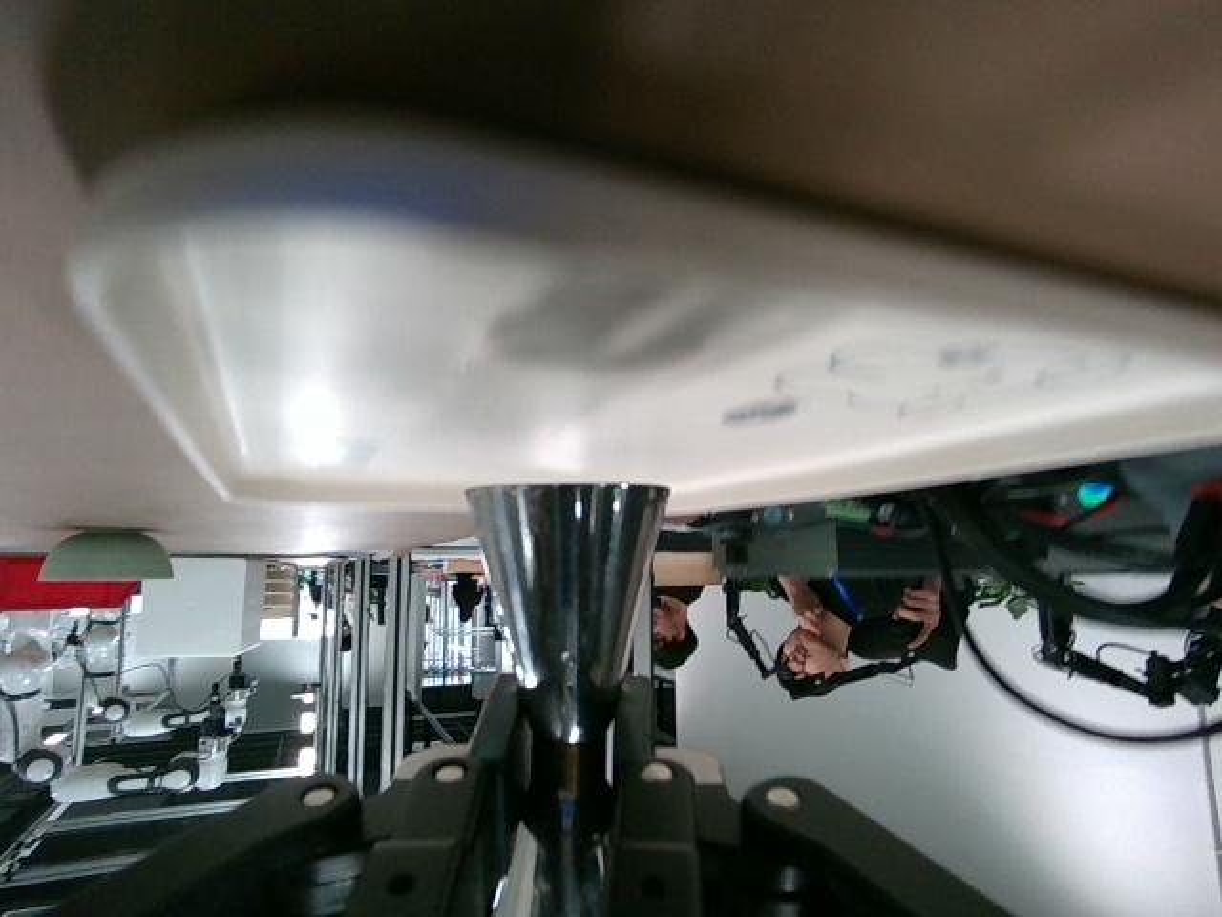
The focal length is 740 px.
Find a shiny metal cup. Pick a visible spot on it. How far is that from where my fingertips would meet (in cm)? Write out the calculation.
Where the fingertips would meet: at (570, 746), depth ≈ 16.4 cm
Shiny metal cup: at (566, 545), depth ≈ 13.3 cm
Forward = object depth - fingertip depth = 13.3 - 16.4 = -3.1 cm
Right of the fingertips ≈ 0.1 cm
Down from the fingertips ≈ -4.8 cm
Distance = sqrt(forward^2 + right^2 + down^2) = sqrt((-3.1)^2 + 0.1^2 + (-4.8)^2) = 5.7 cm
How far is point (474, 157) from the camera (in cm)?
7.3
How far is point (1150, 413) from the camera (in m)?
0.184
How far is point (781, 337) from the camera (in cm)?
13.4
